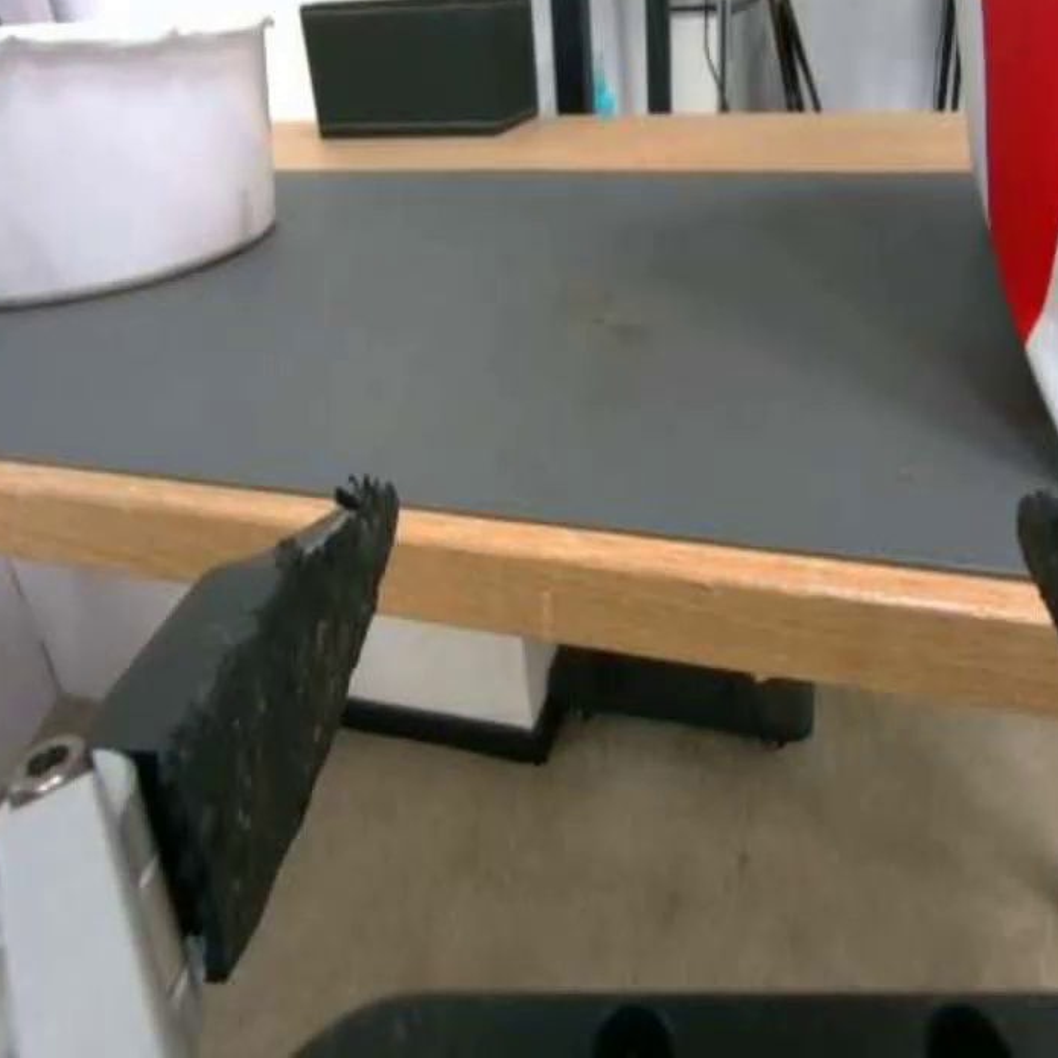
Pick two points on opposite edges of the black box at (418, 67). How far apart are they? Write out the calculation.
Physical size: about 22.3 cm
Edge pixels: (311, 74), (533, 60)
Size in the image = sqrt((533 - 311)^2 + (74 - 60)^2) = 222 px
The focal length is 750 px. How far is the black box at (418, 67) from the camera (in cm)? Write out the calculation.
Depth = focal length * physical size / size in the image = 750 * 22.3 / 222 = 75.3 cm
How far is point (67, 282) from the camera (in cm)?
37.8
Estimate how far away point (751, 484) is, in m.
0.235
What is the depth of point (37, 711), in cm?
128.0
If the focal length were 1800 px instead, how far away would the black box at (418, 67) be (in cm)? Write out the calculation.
Depth = focal length * physical size / size in the image = 1800 * 22.3 / 222 = 180.8 cm
